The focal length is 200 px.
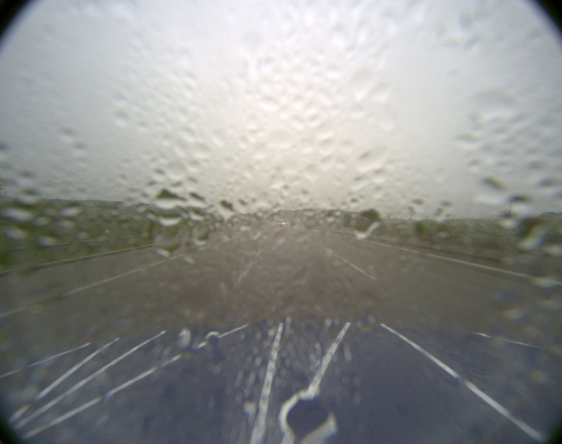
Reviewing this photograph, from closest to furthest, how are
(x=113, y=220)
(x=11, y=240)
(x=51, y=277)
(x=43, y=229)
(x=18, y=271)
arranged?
(x=51, y=277) → (x=18, y=271) → (x=11, y=240) → (x=43, y=229) → (x=113, y=220)

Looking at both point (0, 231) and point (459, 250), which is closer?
point (459, 250)

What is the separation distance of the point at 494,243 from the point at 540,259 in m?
1.36

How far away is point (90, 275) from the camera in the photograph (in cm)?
702

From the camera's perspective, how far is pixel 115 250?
12903 mm

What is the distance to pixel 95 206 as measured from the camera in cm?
1991

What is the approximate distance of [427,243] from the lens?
32.6 ft

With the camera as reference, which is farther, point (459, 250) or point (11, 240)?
point (11, 240)

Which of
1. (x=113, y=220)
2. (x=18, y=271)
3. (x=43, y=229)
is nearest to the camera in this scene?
(x=18, y=271)

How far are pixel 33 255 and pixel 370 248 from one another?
54.2 ft

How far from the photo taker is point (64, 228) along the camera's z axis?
13845 mm

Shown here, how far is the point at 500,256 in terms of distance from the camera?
21.5 feet

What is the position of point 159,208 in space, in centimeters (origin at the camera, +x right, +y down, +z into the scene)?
(-1927, -254, 3111)

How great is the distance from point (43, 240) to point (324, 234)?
22214mm

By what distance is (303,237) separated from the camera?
64.1ft

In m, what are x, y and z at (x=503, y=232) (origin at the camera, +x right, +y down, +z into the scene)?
(8.04, 0.29, 7.17)

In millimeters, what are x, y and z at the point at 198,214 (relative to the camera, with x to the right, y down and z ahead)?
(-21159, -2493, 50037)

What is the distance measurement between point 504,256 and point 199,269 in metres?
10.4

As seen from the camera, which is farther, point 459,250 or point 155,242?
point 155,242

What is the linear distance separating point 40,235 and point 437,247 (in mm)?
22070

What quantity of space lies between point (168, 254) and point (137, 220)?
51.4ft

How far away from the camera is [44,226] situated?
12943 millimetres

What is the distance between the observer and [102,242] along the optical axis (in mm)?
12465
